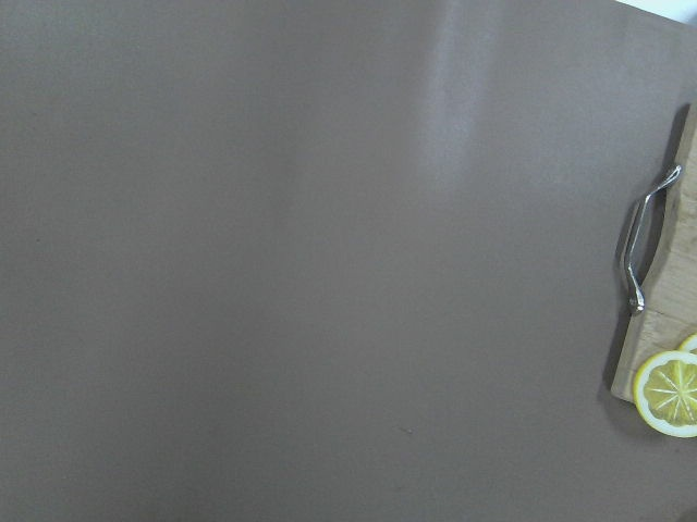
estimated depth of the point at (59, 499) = 0.329 meters
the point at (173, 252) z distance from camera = 0.353 meters
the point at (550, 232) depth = 0.372 meters
